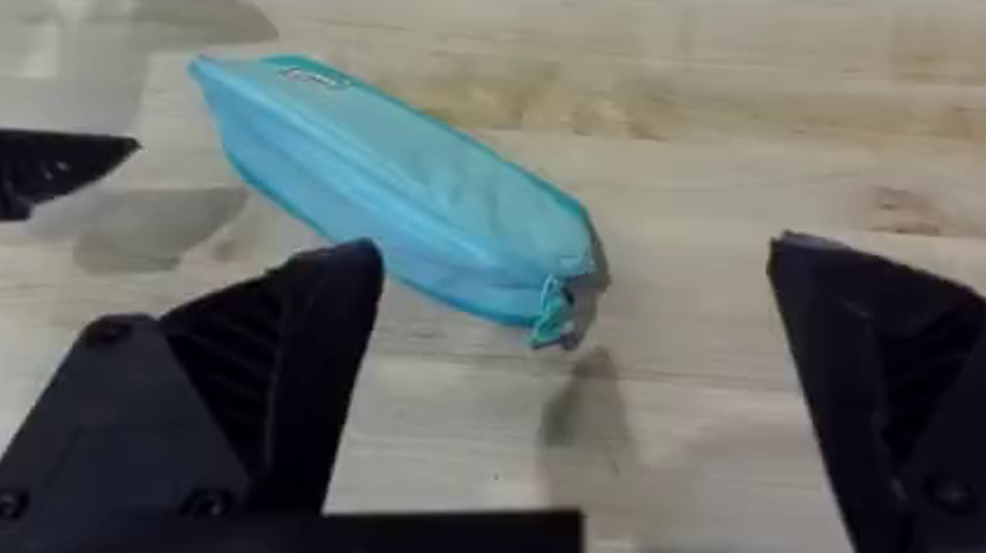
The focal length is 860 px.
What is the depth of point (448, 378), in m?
0.460
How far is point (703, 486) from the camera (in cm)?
43.6
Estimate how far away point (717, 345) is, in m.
0.456
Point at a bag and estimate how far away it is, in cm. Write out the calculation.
Location: (389, 181)
Edge pixels: (197, 80), (570, 282)
Span in the image = √((570 − 197)² + (282 − 80)²) = 424 px
Real span ≈ 21.1 cm
Depth = focal length × real span ÷ span in the image = 860 × 21.1 ÷ 424 = 42.8 cm
